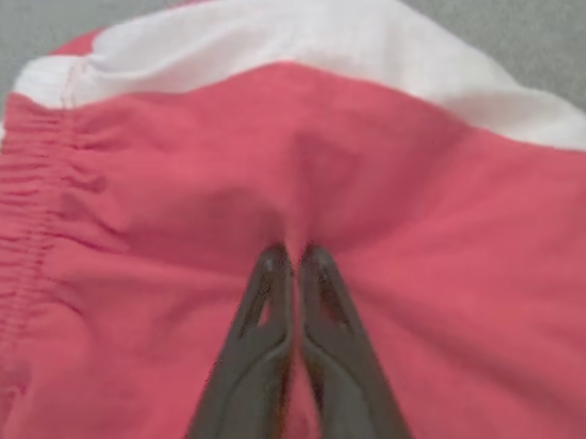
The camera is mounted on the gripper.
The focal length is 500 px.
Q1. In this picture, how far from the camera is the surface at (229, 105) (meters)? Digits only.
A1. 0.113

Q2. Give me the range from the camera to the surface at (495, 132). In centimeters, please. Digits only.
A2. 11.2

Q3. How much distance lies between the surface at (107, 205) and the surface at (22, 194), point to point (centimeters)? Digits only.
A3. 2.4

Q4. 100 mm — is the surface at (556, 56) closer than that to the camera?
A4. Nope.

